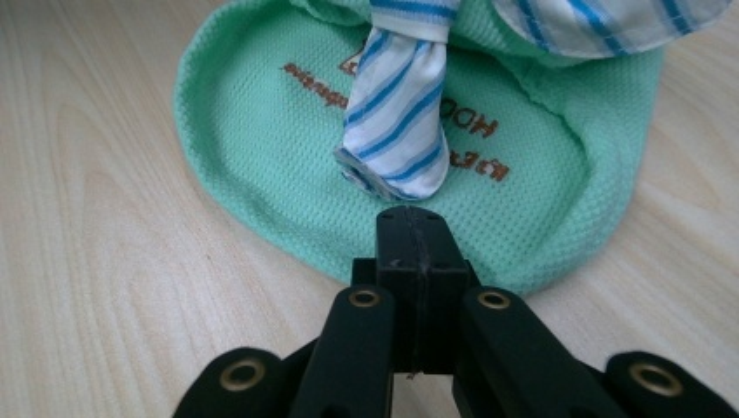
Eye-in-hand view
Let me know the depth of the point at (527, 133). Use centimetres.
13.5 centimetres
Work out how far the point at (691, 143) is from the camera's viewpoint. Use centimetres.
12.7 centimetres
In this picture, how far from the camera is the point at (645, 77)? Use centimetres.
13.3 centimetres
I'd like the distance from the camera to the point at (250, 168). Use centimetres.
14.1 centimetres
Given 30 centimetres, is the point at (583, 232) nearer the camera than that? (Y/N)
Y
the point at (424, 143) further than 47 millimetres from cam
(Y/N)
Y
